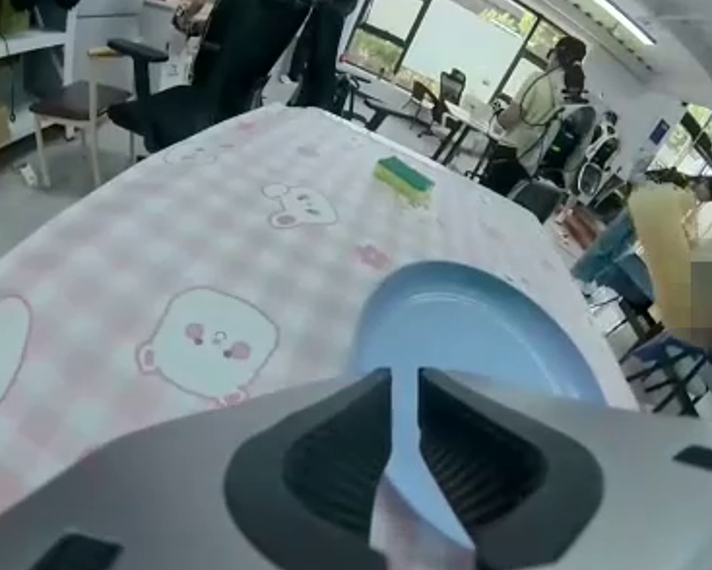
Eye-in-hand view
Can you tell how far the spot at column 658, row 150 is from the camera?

279.5 cm.

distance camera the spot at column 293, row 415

8.0 cm.

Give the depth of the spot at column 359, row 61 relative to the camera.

372.5 cm.

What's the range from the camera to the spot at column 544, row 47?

278.3 cm.

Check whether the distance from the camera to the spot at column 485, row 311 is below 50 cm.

Yes.

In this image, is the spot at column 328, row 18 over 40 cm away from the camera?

Yes.

